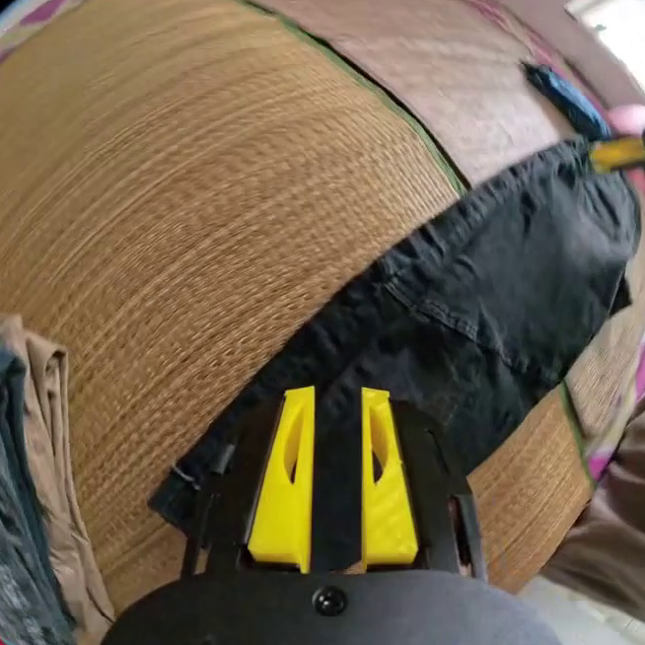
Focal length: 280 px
(1) Report the point-to-point distance between the spot at pixel 389,287 and the spot at pixel 277,144. Use cm. Round it. Leave out the unit.
Solution: 19
(2) which one is more distant the spot at pixel 389,287 or the spot at pixel 187,414
Solution: spot at pixel 389,287
(3) Quick one: depth of the spot at pixel 277,144? Use cm. Round it. Leave out the unit.
Solution: 26
(4) Tell me how far into the scene the spot at pixel 242,155 sits, measured from the camera. Use cm. Round it. Leave out the unit.
Solution: 25
(5) How far is the spot at pixel 177,506 from where the picture was taken? Use cm. Round it. Leave out the unit.
Solution: 18
(6) How much distance separates the camera from the spot at pixel 163,282? Use cm. Round it. Leave out the unit.
Solution: 22
(7) How far would I have to move to get from the spot at pixel 163,282 to the spot at pixel 187,414 in a straight line? Use cm. Round it. Leave out the unit.
Solution: 12
